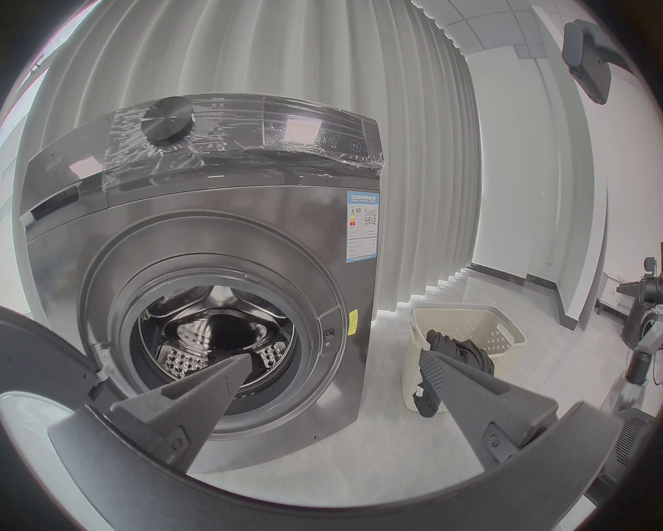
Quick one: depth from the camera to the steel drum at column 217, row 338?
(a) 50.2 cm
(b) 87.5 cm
a
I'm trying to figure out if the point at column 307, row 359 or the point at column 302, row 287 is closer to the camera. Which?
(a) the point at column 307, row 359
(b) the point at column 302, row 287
b
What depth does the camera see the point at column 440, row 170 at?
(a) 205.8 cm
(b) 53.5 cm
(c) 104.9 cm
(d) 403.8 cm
c
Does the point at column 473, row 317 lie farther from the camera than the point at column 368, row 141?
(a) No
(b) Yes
b
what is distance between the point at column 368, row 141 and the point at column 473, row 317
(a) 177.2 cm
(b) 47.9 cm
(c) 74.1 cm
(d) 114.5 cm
c
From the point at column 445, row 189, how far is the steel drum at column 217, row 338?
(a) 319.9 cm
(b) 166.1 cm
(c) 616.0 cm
b
